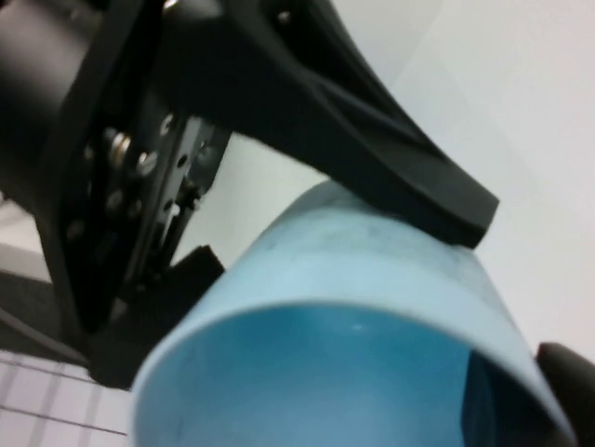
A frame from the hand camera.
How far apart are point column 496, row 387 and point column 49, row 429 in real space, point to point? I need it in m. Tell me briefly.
Point column 49, row 429 lies at a distance from point column 496, row 387 of about 0.511 m.
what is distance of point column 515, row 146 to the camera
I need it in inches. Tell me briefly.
From where the picture was taken, point column 515, row 146 is about 28.4 in away.
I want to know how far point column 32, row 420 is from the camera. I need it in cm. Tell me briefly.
From the viewpoint of this photo, point column 32, row 420 is 51.2 cm away.
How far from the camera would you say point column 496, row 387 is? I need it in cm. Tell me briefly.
The camera sees point column 496, row 387 at a depth of 9.2 cm.
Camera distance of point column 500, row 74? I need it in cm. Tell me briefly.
From the lens, point column 500, row 74 is about 75.6 cm away.
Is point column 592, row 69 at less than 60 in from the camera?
Yes
